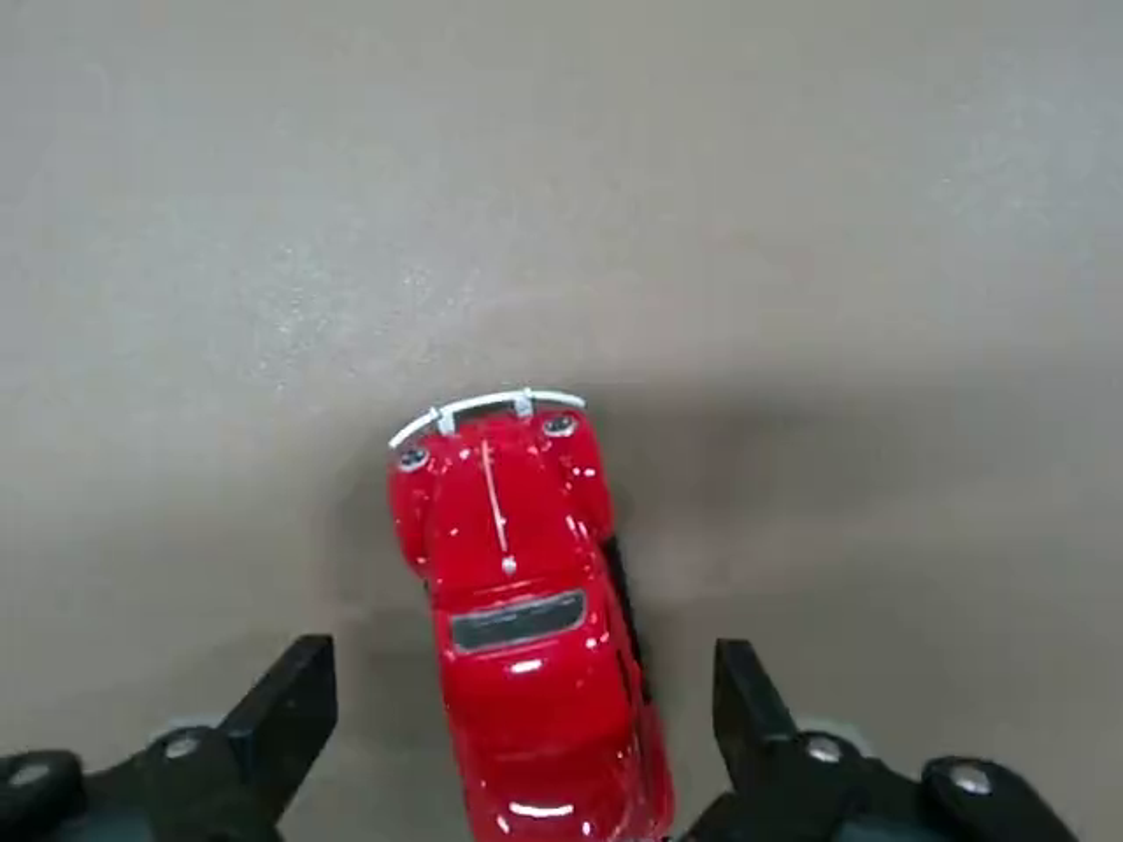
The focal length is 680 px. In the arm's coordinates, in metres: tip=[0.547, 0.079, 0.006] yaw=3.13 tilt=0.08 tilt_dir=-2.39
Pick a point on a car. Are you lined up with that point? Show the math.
Car: pixel (522, 635)
Going straight down, the gripper lands at: (528, 651)
Error right in the image ≈ -0.001 m
Error up in the image ≈ 0.016 m
Image right, in the arm's axes = (cos(yaw), sin(yaw)) = (cos(3.13), sin(3.13)) = (-1.000, 0.012)
Image up, in the arm's axes = (-sin(yaw), cos(yaw)) = (-0.012, -1.000)
Move = error right × image right + error up × image up = -0.001 × (-1.000, 0.012) + 0.016 × (-0.012, -1.000) = (0.001, -0.016) m
New position = tip + move = (0.547, 0.079) + (0.001, -0.016) = (0.548, 0.063) m
Distance to move = √(0.001² + (-0.016)²) = 0.016 m
Lined up (within 0.02 m)? 0.016 < 0.02, so yes
